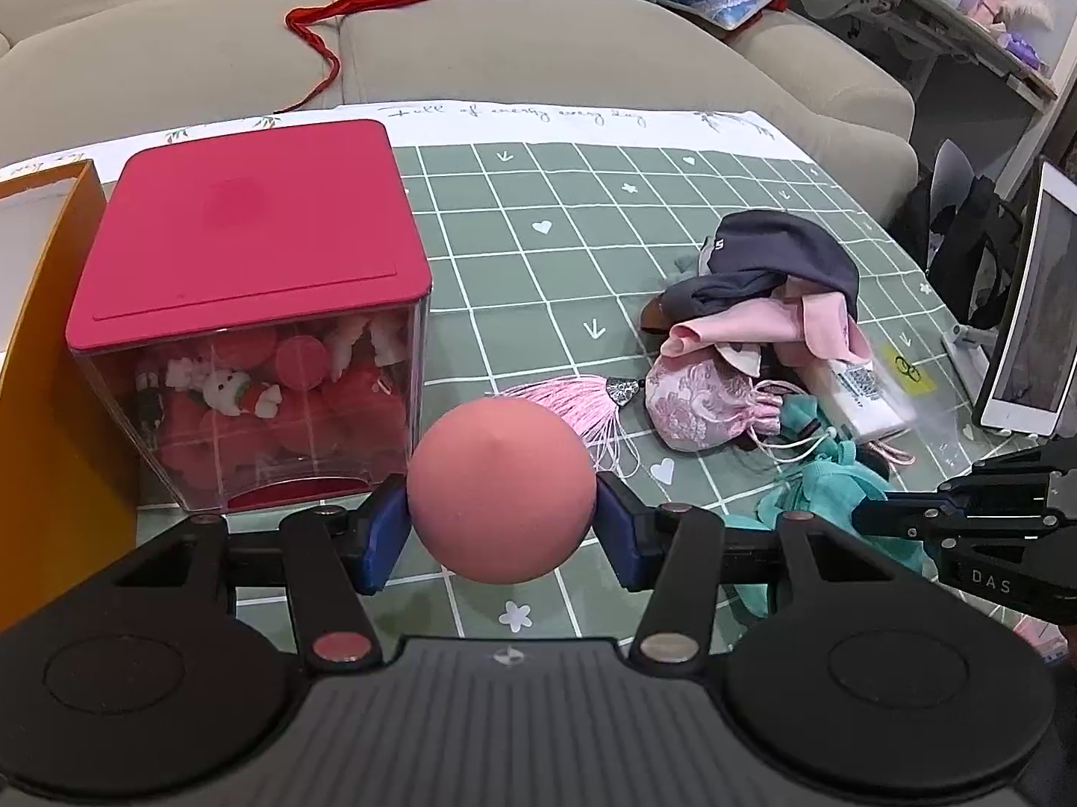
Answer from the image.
### Reading the photo as a north-up map, which of the pink foam ball or the red lid would you reach first when walking in from its northern edge?
The red lid.

### Starting at the pink foam ball and applying the offset to the red lid twice, on which side of the red lid do you land, right or left?
Left.

### If the items were listed from top to bottom as they appear in the image, would the pink foam ball come after the red lid?
Yes.

### Does the pink foam ball sit sideways between the red lid and the image's left edge?
No.

